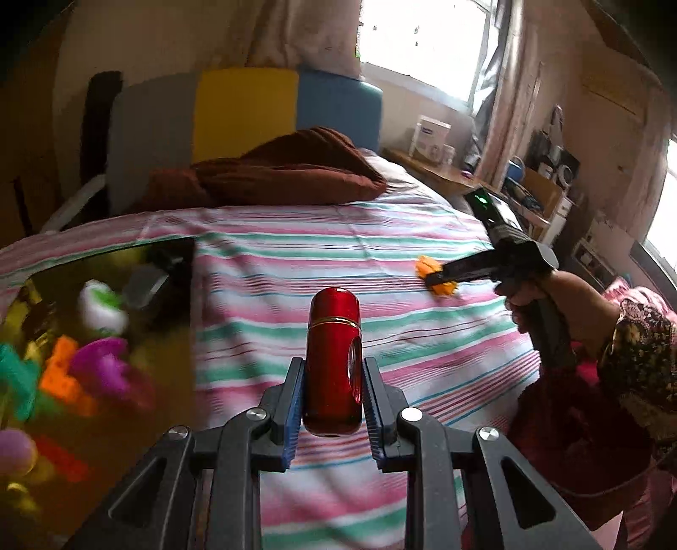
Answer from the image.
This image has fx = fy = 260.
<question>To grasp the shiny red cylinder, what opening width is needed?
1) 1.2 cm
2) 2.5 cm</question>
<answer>2)</answer>
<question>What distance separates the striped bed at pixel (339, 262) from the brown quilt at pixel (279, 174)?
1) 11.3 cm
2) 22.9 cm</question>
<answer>2)</answer>
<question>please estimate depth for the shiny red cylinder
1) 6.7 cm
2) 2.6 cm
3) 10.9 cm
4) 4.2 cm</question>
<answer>3)</answer>
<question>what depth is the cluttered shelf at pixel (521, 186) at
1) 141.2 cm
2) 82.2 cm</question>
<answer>1)</answer>
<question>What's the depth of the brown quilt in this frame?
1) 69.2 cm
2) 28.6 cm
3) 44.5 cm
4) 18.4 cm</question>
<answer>3)</answer>
